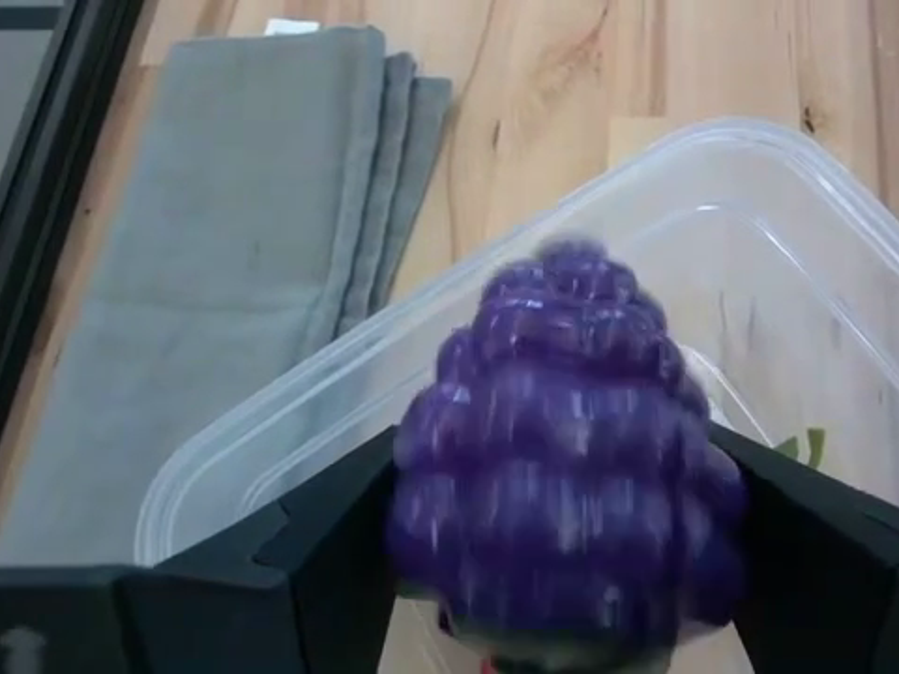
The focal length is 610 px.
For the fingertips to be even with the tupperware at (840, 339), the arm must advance 9.5 cm.
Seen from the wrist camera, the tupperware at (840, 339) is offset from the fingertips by 10.7 cm to the right.
